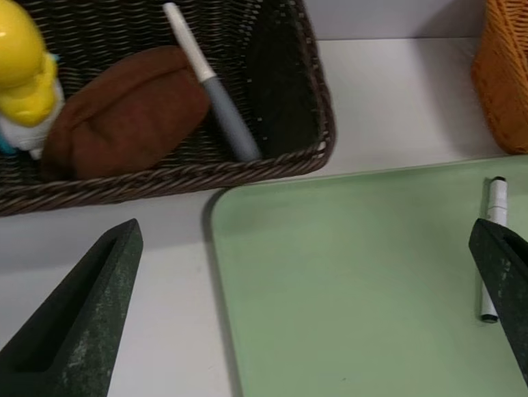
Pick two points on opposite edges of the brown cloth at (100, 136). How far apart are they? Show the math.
True size ≈ 14.1 cm
Edges: (43, 175), (194, 74)
Apparent size = √((194 − 43)² + (175 − 74)²) = 182 px
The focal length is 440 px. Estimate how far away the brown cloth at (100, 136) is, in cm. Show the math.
Depth = focal length × true size / apparent size = 440 × 14.1 / 182 = 34.1 cm
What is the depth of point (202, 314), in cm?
36.8
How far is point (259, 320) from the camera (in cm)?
37.4
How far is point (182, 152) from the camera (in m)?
0.400
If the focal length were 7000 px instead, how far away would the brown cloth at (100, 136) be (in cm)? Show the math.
Depth = focal length × true size / apparent size = 7000 × 14.1 / 182 = 542.3 cm
